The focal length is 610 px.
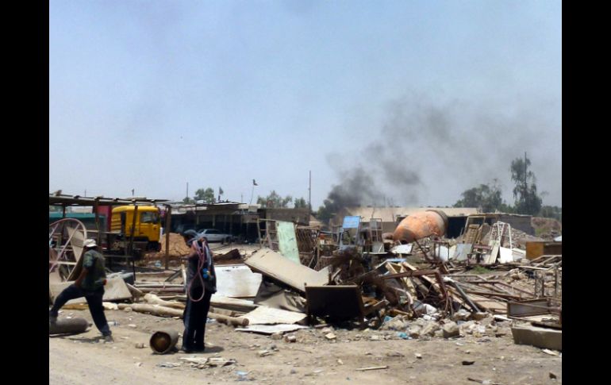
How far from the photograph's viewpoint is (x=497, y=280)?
56.2 ft

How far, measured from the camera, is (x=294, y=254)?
1919 centimetres

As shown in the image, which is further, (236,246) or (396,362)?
(236,246)

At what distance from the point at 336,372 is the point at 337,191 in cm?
5790

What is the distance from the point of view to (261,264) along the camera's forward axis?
1155 cm

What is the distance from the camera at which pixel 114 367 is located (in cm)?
701

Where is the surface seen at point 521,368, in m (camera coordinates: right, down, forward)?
(2.55, 2.08, 7.25)

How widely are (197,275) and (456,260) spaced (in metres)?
18.5

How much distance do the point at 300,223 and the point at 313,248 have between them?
622 centimetres

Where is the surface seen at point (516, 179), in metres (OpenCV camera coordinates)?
(15.52, -0.99, 45.28)

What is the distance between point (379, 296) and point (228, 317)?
2899mm

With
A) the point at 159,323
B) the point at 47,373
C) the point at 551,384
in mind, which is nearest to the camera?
the point at 47,373

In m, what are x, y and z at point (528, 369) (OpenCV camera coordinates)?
(2.61, 2.07, 7.18)

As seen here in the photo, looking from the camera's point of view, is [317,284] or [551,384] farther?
[317,284]

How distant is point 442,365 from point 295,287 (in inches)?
166

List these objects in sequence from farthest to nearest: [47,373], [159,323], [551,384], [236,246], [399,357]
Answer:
[236,246] → [159,323] → [399,357] → [551,384] → [47,373]

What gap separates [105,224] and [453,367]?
27009mm

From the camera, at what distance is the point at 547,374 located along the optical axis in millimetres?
6922

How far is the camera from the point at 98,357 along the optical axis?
24.6 ft

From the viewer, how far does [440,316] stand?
1086 centimetres

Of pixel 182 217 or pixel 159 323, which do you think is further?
pixel 182 217

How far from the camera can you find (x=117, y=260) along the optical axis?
20.7 m

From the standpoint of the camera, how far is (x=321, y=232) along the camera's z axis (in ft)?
90.6
